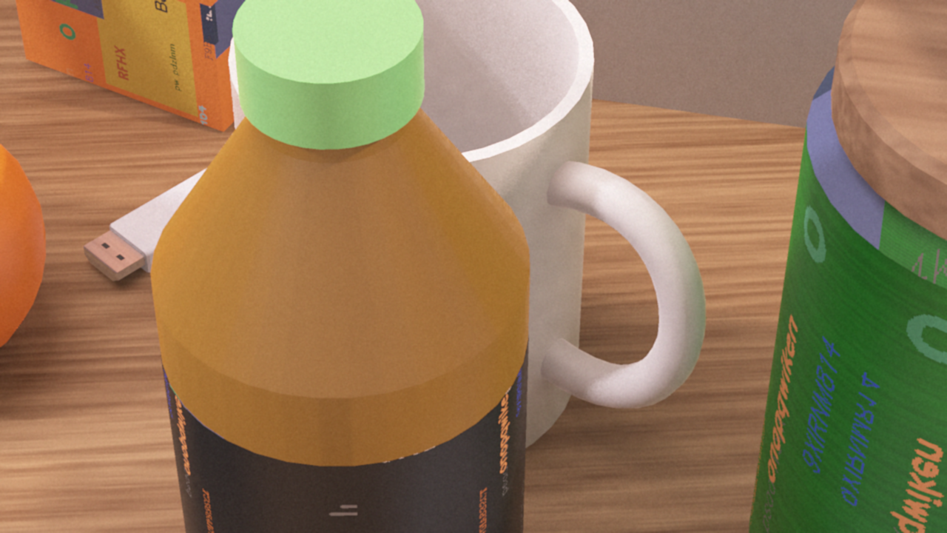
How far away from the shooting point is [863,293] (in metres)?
0.36

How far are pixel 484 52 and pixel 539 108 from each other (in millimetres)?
18

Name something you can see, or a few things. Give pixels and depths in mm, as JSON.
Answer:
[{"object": "bottle", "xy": [342, 297], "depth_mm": 332}]

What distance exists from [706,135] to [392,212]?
250 millimetres

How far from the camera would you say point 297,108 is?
12.55 inches

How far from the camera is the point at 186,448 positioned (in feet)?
1.20

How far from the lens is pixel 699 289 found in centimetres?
43.1

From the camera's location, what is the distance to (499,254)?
350mm

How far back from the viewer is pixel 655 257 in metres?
0.43

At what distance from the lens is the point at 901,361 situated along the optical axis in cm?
36.4

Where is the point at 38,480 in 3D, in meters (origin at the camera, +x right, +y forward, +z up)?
(-0.100, 0.475, -0.049)

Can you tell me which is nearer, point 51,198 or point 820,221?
point 820,221

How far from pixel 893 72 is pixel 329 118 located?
10.3cm

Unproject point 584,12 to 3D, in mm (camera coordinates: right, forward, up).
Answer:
(30, 561, 69)

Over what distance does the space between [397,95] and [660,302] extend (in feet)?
0.41

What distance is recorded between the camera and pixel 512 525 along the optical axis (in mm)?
389

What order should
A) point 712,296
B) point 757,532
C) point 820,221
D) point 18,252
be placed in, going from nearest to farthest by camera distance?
point 820,221
point 757,532
point 18,252
point 712,296

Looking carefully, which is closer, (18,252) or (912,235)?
(912,235)
